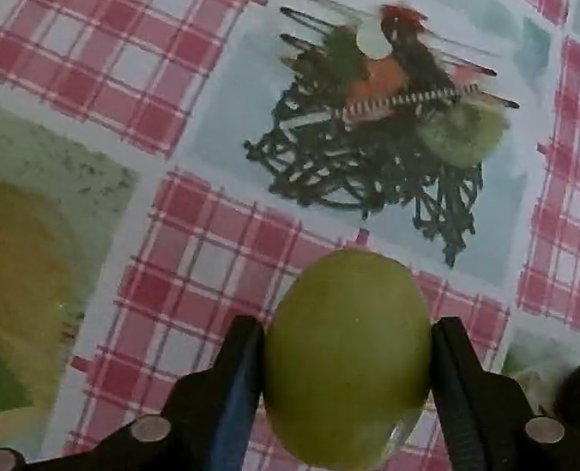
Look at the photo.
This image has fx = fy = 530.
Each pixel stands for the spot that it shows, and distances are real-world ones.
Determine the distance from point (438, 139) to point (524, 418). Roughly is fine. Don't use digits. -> twelve centimetres
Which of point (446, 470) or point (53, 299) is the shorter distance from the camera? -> point (53, 299)
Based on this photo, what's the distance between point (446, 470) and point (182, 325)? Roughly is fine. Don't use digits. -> ten centimetres
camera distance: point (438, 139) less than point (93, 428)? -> no
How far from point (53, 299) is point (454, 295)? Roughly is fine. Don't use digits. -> twelve centimetres
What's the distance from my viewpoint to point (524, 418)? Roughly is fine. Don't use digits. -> eight centimetres
